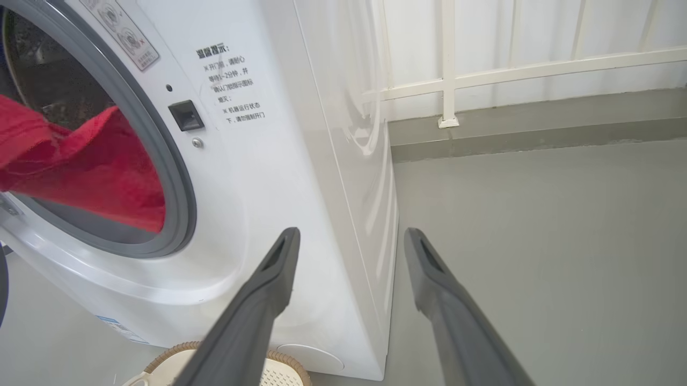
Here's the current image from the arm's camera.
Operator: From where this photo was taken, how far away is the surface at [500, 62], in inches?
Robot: 37.3 inches.
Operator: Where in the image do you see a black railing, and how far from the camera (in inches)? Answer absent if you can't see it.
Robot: absent
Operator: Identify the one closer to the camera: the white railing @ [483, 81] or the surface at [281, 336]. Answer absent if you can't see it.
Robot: The surface at [281, 336].
